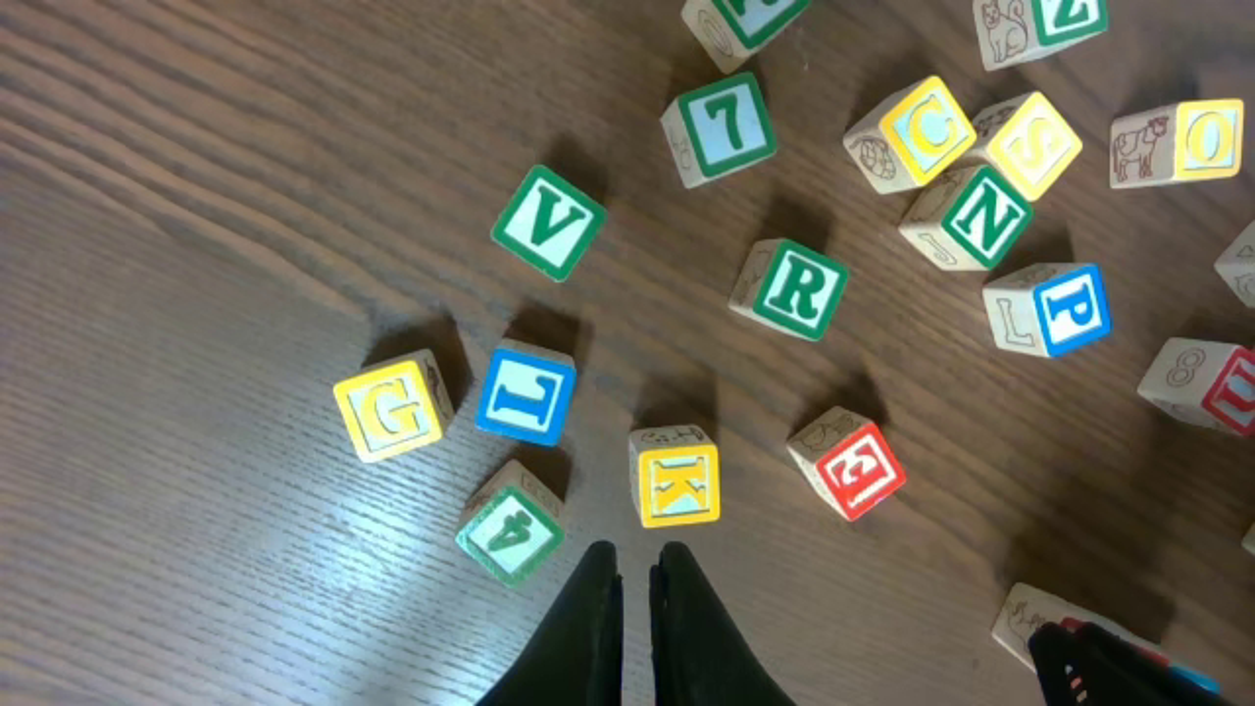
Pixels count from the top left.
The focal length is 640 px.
[INFO] the yellow-faced cube at column 1026, row 138 grasp width: 0.038 metres
[INFO] Euclidean distance the butterfly cube at column 512, row 536 to the yellow-faced cube at column 1026, row 138: 0.243 metres
